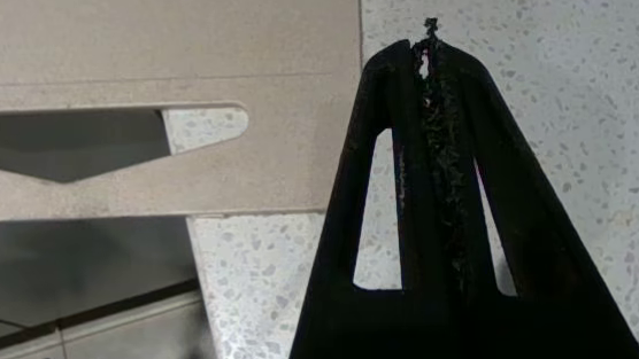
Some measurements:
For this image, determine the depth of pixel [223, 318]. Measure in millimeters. Roughly 296mm
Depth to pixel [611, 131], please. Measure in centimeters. Roughly 30.5cm
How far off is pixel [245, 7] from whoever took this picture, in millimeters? Roughly 334mm
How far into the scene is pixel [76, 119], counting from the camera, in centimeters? Roughly 32.7cm
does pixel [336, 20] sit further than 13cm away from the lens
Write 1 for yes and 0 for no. 1
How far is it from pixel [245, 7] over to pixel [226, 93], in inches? Roughly 1.7in
